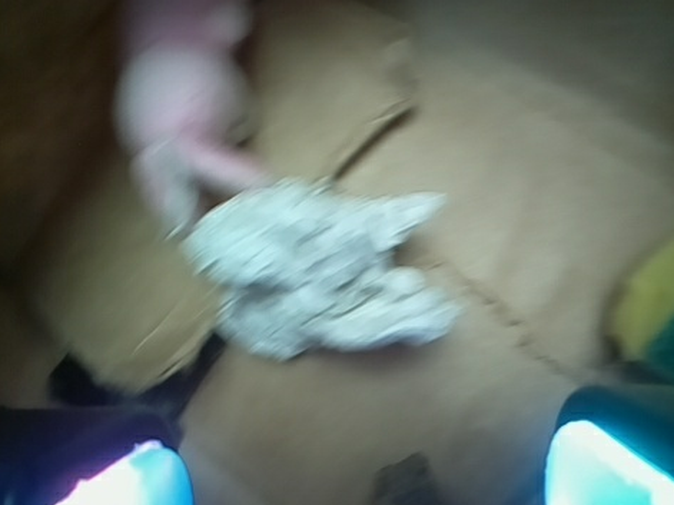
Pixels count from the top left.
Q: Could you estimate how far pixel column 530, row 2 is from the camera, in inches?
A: 5.9 inches.
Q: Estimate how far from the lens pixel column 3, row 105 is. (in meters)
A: That's 0.156 meters.
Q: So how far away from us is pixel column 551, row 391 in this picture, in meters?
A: Estimated at 0.145 meters.
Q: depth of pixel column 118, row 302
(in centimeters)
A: Maybe 16.3 centimeters.
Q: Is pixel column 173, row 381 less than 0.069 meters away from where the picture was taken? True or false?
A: false
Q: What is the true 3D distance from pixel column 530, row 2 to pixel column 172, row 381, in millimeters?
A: It comes to 170 millimeters.
